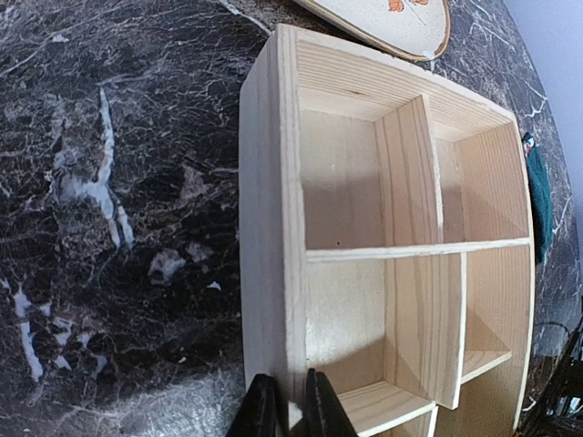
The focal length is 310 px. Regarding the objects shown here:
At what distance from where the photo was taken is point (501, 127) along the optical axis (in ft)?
0.517

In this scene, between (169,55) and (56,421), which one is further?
(169,55)

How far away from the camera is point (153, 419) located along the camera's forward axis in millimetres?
110

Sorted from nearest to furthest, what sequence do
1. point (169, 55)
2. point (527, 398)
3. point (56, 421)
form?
1. point (56, 421)
2. point (169, 55)
3. point (527, 398)

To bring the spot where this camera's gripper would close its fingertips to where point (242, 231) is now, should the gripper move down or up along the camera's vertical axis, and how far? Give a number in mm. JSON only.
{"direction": "up", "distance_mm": 47}

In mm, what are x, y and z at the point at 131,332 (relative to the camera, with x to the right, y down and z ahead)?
(-62, 46, 112)

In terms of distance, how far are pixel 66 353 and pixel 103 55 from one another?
13.3 cm

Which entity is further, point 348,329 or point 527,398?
point 527,398

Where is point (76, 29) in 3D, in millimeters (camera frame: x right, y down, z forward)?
(-101, -92, 109)

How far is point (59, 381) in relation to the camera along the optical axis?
0.312 ft

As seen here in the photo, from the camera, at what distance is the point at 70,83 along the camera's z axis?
10.8 cm

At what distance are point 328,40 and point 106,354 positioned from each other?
152 mm

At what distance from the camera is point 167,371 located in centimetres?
11.6

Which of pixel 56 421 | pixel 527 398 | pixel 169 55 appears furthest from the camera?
pixel 527 398

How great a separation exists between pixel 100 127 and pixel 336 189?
113 mm

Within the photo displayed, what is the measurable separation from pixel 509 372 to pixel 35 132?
281 mm

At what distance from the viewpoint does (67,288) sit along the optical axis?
103mm

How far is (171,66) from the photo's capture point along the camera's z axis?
129 mm

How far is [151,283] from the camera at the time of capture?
0.118 m

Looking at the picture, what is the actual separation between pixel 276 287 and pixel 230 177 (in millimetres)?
64

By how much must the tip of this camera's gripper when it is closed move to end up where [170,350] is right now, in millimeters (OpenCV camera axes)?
(-50, 3, 27)

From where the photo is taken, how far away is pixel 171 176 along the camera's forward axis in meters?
0.126

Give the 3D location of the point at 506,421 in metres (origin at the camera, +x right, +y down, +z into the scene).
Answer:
(0.137, 0.124, 0.129)

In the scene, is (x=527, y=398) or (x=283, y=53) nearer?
(x=283, y=53)

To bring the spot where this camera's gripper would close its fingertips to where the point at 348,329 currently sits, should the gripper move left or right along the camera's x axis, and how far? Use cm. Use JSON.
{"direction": "right", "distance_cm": 2.9}

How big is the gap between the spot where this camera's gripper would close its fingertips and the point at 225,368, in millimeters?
48

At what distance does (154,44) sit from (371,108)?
0.373 feet
